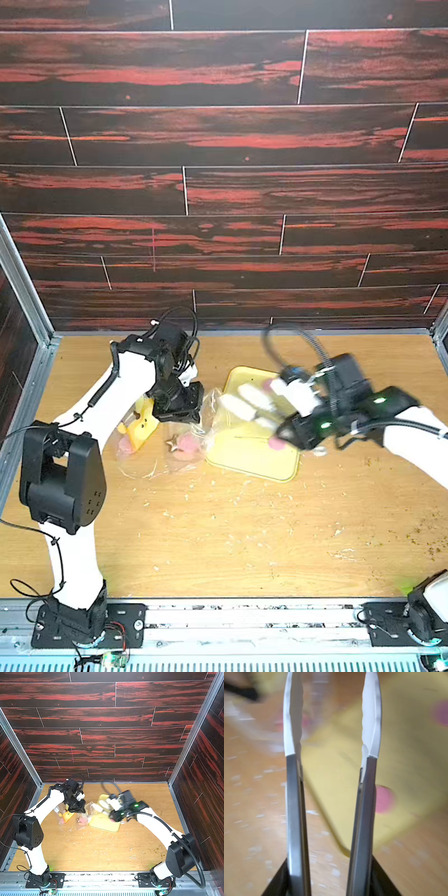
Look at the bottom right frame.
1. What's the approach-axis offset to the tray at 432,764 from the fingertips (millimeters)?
160 mm
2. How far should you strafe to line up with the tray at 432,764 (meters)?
right 0.17 m
